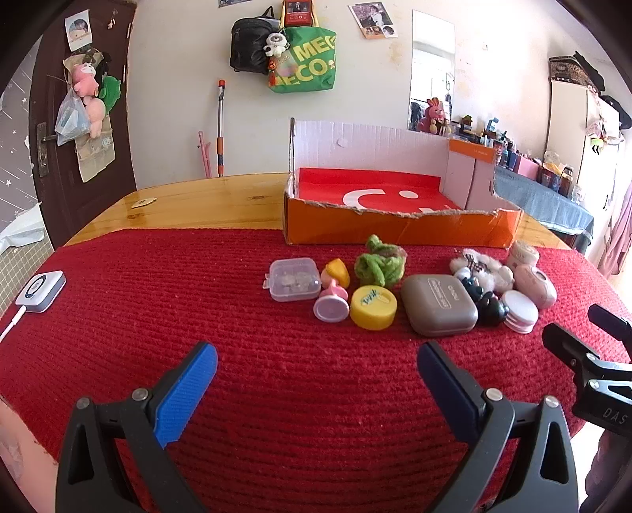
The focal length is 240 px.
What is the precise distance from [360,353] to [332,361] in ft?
0.054

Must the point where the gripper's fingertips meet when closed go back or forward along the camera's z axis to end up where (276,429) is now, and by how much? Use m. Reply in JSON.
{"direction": "back", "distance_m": 0.038}

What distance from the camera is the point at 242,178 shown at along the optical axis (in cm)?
45.1

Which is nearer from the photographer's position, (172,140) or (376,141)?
(376,141)

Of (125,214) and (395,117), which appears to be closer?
(125,214)

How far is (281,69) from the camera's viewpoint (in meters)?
0.830

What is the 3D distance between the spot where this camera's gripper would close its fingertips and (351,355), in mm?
22

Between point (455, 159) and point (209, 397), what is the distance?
1.479 ft

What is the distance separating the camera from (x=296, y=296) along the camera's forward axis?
158mm

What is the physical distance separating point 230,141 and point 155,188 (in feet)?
2.987

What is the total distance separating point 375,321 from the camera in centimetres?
14.1

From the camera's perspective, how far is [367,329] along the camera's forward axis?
0.144 m

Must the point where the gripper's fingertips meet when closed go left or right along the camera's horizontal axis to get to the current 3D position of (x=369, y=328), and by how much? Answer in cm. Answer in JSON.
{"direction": "right", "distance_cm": 3.3}

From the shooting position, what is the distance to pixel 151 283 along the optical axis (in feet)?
0.568

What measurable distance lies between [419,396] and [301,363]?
6.6cm

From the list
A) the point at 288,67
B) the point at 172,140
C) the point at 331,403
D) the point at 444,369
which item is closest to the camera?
the point at 444,369

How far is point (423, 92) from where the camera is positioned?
1006 millimetres

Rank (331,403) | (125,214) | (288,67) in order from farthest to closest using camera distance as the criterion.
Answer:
(288,67) → (125,214) → (331,403)

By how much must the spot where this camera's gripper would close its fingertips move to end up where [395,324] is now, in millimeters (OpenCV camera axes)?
(50, -2, 16)

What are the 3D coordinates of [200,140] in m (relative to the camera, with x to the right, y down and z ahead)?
(-0.653, -0.752, 1.103)

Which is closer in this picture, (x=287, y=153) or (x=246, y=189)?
(x=246, y=189)

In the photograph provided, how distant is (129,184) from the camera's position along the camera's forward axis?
3.846 ft

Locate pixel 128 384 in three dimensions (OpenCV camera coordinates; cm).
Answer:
(-11.0, 6.5, 9.8)

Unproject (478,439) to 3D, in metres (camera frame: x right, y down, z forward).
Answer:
(0.043, 0.044, 0.042)

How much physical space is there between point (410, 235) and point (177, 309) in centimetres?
20.8

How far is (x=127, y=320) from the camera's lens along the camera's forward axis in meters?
0.138

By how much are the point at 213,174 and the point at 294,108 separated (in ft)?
1.957
